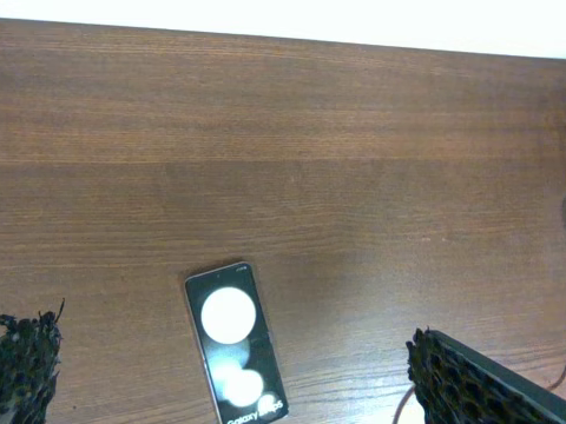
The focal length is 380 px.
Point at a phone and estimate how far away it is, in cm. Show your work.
Position in the image: (232, 331)
Opposite edges: (203, 356), (270, 338)
Size in pixels = sqrt((270 - 203)^2 + (356 - 338)^2) = 69 px
Physical size: about 7.1 cm
Distance from the camera = focal length * physical size / size in pixels = 380 * 7.1 / 69 = 39.1 cm
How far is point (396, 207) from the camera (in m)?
0.459
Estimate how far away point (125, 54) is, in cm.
40.1
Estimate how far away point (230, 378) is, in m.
0.383
